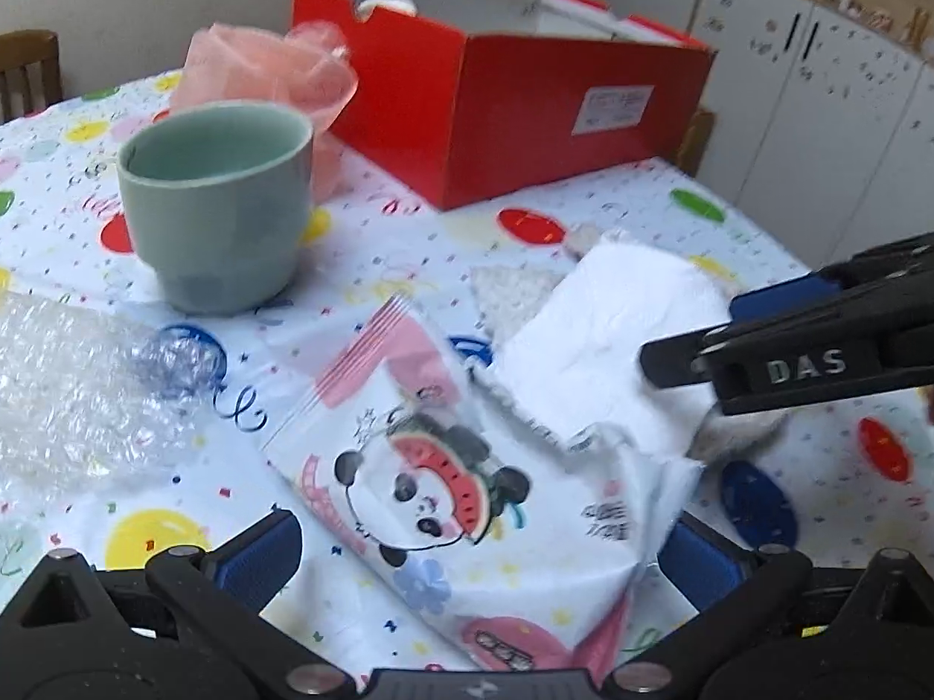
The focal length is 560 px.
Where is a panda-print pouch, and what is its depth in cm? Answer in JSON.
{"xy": [521, 542], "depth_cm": 13.7}
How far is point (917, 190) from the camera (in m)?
1.257
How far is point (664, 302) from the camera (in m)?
0.238
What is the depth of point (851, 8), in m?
1.323
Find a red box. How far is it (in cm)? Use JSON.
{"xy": [508, 85], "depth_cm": 27.3}
